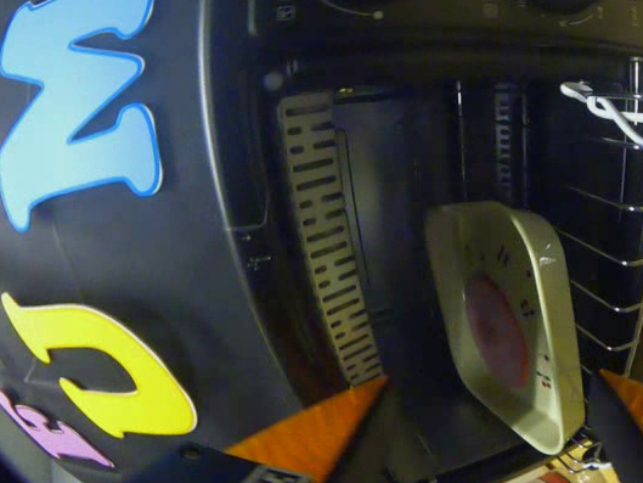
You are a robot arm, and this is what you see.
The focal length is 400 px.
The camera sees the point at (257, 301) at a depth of 0.12 metres.
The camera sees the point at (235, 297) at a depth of 0.44 metres.
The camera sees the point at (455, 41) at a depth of 0.10 metres.
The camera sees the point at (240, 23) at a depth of 0.09 metres.
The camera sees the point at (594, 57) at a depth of 0.10 metres.
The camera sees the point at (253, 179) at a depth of 0.11 metres.
